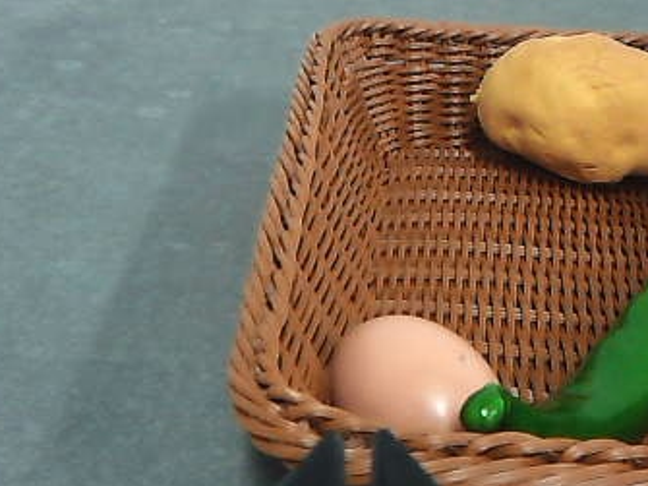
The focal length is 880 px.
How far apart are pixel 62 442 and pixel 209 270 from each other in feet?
0.33

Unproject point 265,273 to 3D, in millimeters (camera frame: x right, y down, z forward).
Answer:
(-17, 9, 252)

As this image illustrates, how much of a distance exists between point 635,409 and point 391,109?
0.22 meters

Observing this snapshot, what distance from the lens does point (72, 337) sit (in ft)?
1.04

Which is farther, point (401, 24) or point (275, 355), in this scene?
point (401, 24)

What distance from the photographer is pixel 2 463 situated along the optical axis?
268 mm

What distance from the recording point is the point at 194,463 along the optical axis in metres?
0.27

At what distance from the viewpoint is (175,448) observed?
0.28 metres

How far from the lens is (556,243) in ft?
1.19

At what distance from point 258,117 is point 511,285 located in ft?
0.64

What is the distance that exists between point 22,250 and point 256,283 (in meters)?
0.15

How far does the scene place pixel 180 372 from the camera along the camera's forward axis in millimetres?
304

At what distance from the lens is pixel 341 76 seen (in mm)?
399

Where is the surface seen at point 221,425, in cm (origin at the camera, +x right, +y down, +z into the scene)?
(-3.3, 5.9, 28.4)

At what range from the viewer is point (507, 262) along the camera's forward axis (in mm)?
351

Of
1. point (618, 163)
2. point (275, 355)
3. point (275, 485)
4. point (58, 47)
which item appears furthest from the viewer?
point (58, 47)

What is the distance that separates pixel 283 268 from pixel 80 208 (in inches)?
6.62

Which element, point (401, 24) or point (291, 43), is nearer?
point (401, 24)

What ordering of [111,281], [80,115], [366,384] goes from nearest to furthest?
1. [366,384]
2. [111,281]
3. [80,115]

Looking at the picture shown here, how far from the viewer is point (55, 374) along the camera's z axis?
30.1 cm

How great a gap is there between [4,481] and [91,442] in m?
0.03

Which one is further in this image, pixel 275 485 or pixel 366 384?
pixel 275 485

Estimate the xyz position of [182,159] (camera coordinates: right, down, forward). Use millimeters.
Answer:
(-69, -41, 431)
